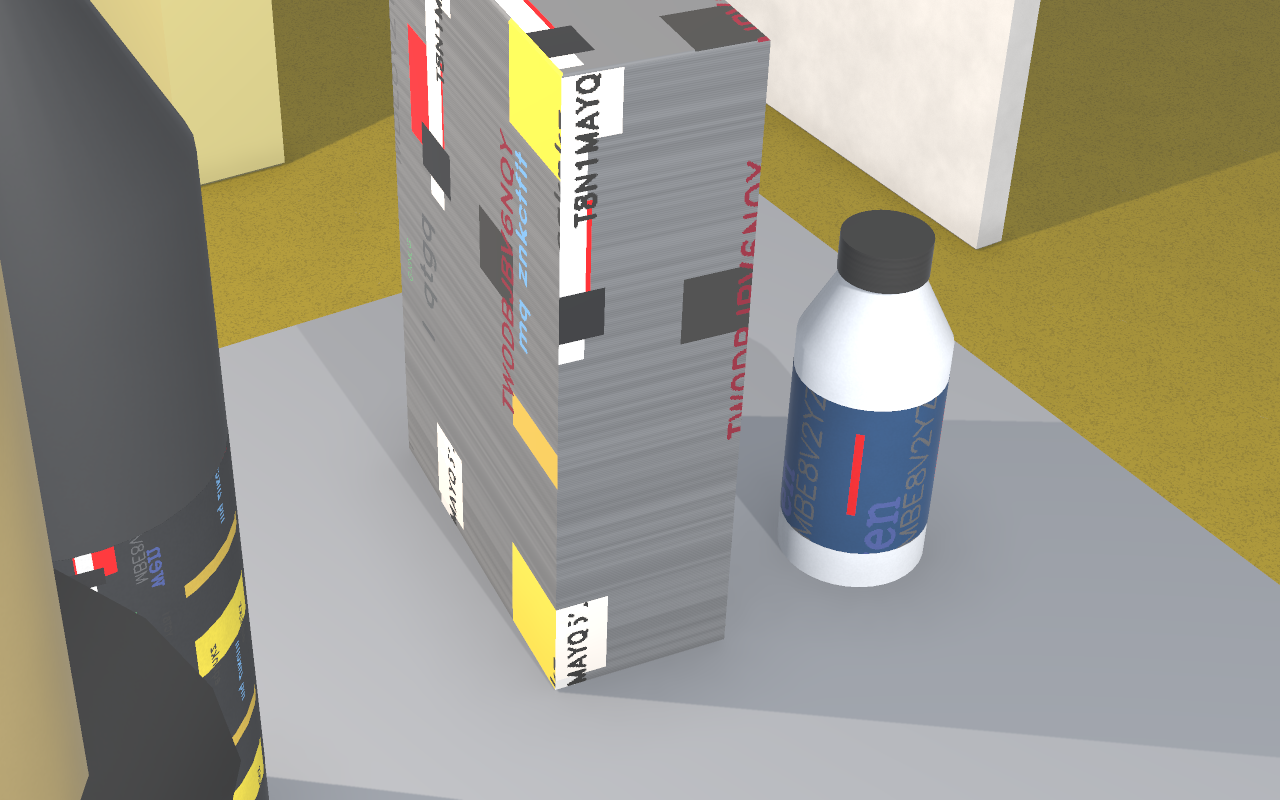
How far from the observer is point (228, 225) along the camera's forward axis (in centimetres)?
203.6

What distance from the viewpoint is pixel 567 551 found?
603 millimetres

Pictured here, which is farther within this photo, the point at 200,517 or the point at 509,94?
the point at 509,94

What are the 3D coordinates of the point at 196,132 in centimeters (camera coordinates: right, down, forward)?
(-46.0, -27.7, 205.8)

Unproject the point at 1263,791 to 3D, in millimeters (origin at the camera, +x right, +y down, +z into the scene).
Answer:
(192, 120, 611)

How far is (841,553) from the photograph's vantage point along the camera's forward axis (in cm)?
67.4

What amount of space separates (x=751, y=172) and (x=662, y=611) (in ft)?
0.52

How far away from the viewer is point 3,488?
290mm

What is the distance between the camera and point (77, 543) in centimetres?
44.4

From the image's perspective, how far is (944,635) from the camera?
663 millimetres

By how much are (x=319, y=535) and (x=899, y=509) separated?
201mm

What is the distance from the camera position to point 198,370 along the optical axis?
1.483 feet

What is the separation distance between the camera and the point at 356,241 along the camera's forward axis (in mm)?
2019

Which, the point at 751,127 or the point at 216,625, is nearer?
the point at 216,625

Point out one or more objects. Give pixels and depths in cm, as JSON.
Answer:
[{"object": "bottle", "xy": [866, 408], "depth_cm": 63.7}]

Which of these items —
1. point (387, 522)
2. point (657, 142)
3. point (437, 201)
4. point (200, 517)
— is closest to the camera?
point (200, 517)

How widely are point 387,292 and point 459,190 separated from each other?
1.35m

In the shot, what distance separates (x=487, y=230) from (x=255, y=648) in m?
0.16
